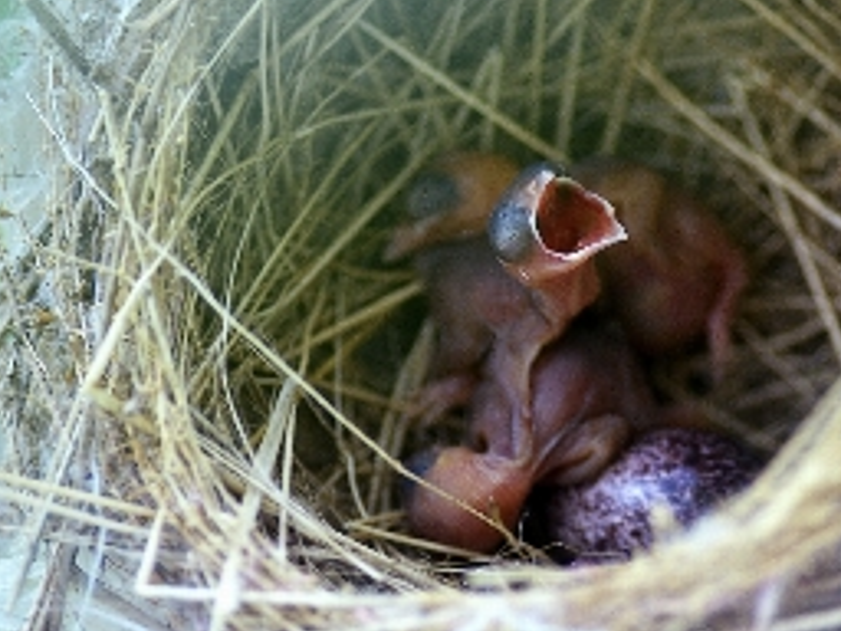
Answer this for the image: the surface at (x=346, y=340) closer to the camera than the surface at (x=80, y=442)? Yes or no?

No.

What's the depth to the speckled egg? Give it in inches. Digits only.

7.3

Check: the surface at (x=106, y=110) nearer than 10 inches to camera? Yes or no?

Yes.

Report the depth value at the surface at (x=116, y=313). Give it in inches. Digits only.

6.8

